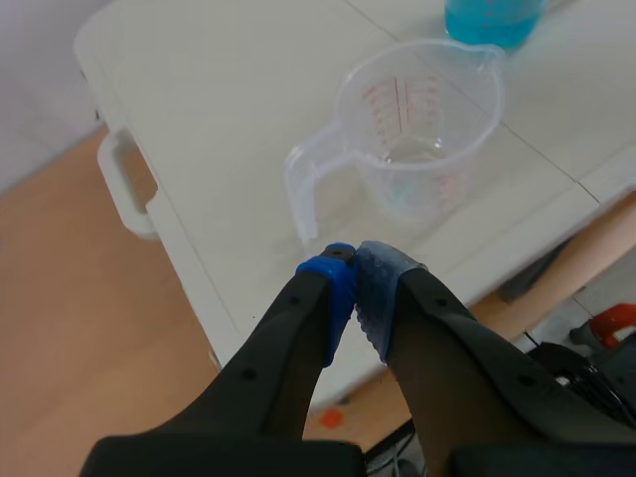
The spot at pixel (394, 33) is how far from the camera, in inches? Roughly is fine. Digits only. 14
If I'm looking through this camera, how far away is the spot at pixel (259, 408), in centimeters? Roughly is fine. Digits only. 6
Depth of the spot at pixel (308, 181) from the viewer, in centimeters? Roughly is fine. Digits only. 23
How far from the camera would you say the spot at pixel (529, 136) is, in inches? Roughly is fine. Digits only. 11
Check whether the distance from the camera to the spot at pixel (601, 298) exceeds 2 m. No.
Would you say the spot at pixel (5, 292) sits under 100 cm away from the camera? Yes.
